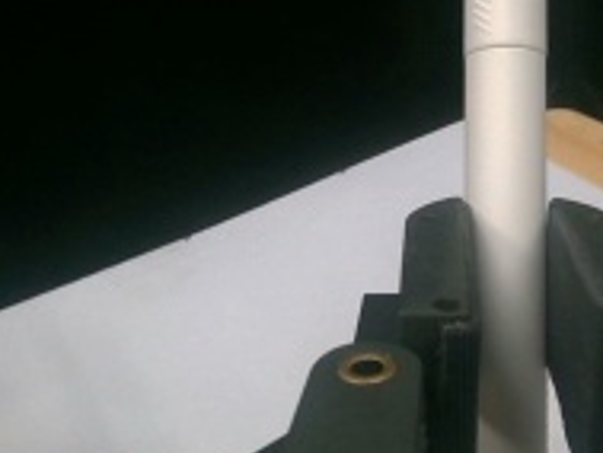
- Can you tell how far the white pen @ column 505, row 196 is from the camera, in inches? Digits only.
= 3.3
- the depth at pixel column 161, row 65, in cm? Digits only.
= 98.6
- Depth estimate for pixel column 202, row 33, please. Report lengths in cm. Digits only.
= 100.6
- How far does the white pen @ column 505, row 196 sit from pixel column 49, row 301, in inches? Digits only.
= 16.6
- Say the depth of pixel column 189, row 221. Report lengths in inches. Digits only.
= 42.7
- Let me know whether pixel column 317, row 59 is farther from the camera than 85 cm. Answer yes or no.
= yes
